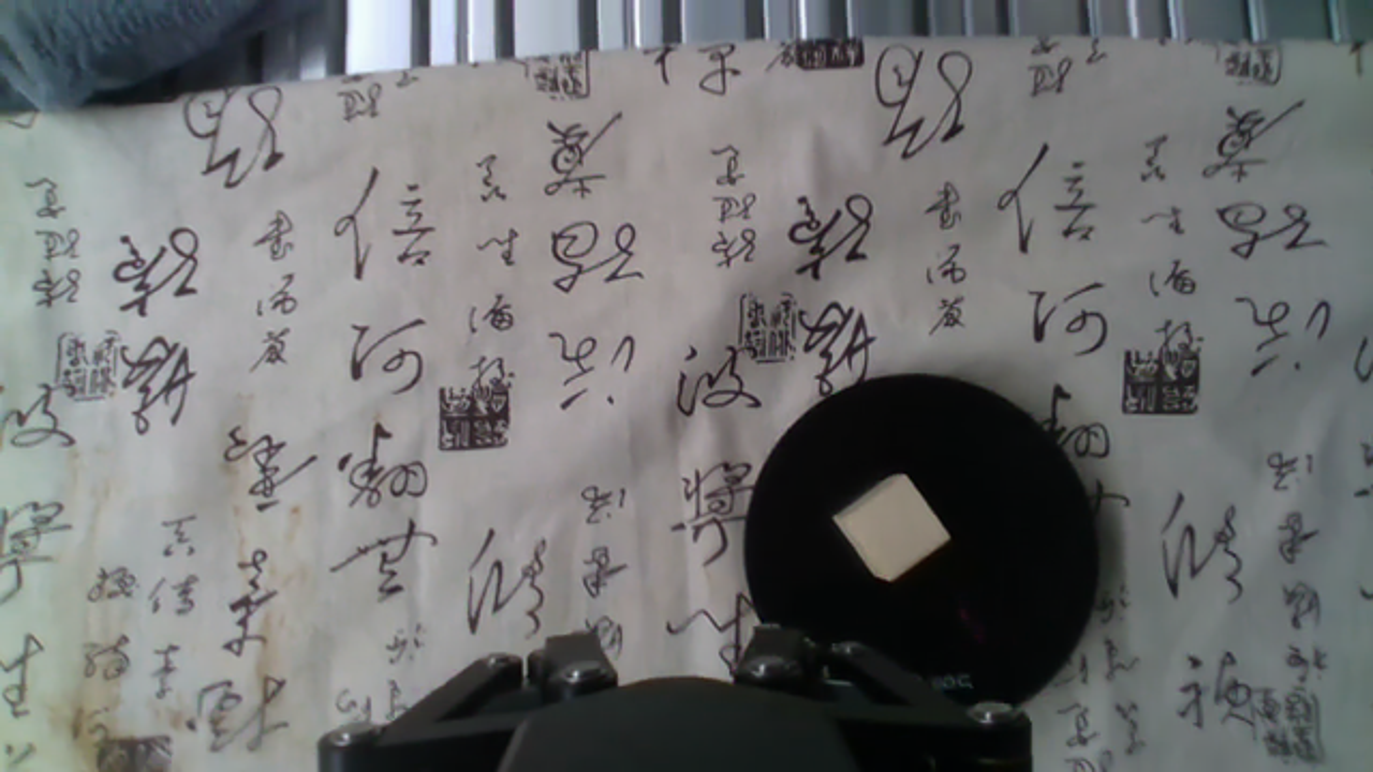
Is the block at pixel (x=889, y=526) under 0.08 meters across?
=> yep
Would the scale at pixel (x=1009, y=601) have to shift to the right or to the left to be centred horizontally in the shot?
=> left
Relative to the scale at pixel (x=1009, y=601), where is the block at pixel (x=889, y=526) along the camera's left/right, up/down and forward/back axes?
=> left 0.06 meters, then up 0.04 meters, then back 0.03 meters
